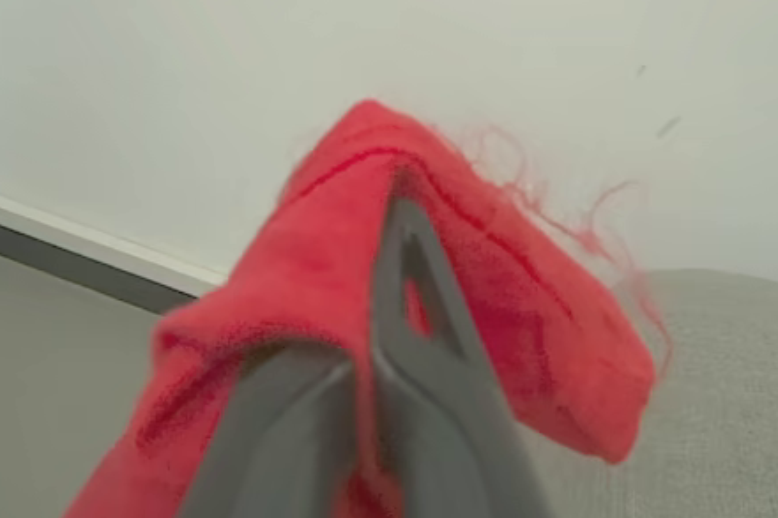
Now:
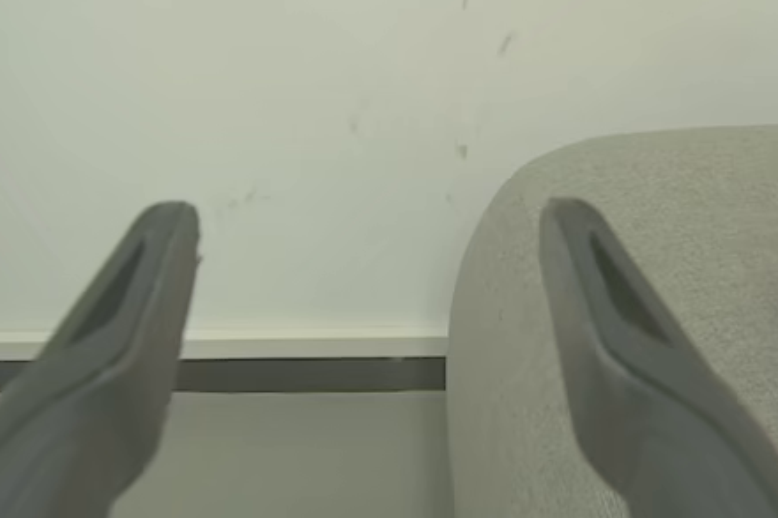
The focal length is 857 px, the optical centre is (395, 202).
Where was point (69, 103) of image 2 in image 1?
[213, 35]
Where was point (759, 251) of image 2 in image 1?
out of view
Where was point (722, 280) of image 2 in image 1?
out of view
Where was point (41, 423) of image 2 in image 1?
on the gripper
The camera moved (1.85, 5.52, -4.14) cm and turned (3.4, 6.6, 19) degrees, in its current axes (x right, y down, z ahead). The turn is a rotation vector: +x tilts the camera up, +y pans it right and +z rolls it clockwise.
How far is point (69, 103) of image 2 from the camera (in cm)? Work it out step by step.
In image 1: (213, 35)
Lens distortion: small
Without the rotation = (213, 35) rotated by (-3.4, -6.6, -19) degrees = (72, 168)
Disparity in y = 168 - 103 = 65 px
Pixels from centre = 168 - 202 = -34 px
Depth = (focal length · move down - pixels from centre · move ahead) / disparity = (857 · 5.52 - (-34) · (-4.14)) / 65 = (4730.64 - 140.76) / 65 = 4589.88 / 65 = 70.6 cm
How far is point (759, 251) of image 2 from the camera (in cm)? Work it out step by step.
In image 1: out of view, so can't triangulate
Depth by eye ≈ 40.1 cm
